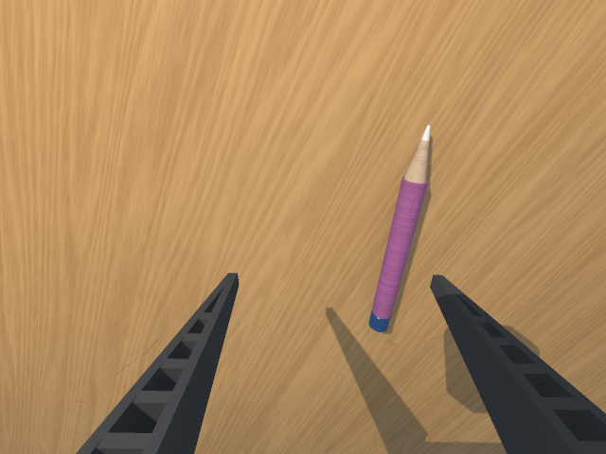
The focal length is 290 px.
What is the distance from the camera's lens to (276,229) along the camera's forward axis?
0.161 m

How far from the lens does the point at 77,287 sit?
0.588ft

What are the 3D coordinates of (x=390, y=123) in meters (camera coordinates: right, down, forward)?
(0.041, -0.049, 0.135)

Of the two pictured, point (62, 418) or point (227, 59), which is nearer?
point (227, 59)

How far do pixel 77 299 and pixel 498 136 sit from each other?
0.852 feet

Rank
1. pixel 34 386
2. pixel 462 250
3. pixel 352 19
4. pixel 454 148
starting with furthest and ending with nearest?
pixel 34 386, pixel 462 250, pixel 454 148, pixel 352 19

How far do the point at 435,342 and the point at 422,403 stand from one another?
7.1cm

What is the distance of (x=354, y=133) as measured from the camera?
0.449 feet

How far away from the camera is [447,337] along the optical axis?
0.656 feet

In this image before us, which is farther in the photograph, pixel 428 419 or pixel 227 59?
pixel 428 419

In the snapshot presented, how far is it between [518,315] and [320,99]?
0.620ft

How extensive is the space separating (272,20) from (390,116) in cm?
6.5

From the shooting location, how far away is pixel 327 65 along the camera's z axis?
124 millimetres

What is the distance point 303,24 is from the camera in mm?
117

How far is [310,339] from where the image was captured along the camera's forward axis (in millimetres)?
201

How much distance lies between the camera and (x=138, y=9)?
0.115 meters

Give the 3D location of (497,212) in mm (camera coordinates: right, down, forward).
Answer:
(106, -8, 156)
